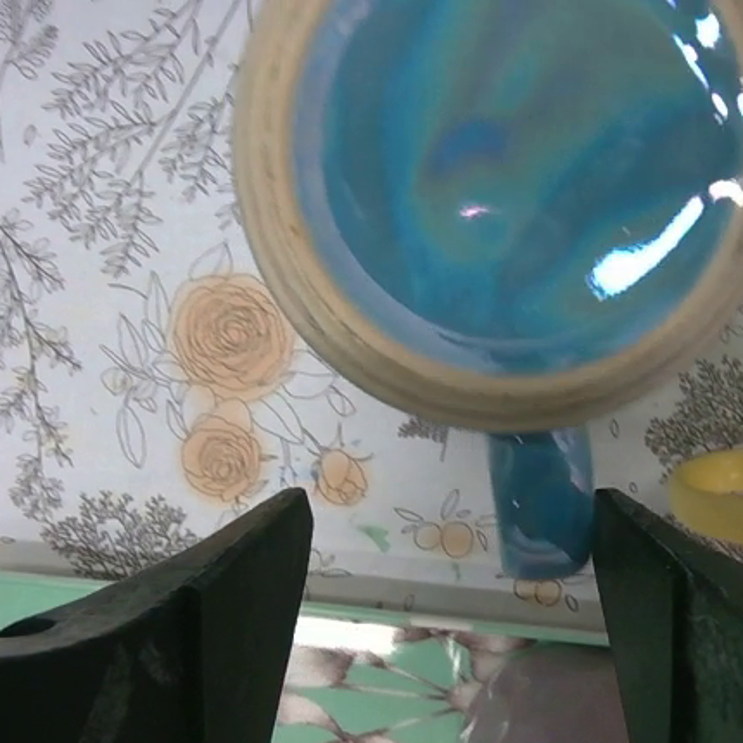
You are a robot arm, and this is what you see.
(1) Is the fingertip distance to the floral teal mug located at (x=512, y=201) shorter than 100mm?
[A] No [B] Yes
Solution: [B]
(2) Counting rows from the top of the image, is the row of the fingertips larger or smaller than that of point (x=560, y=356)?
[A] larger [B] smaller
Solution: [A]
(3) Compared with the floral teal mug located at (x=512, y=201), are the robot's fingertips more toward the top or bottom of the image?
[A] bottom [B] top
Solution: [A]
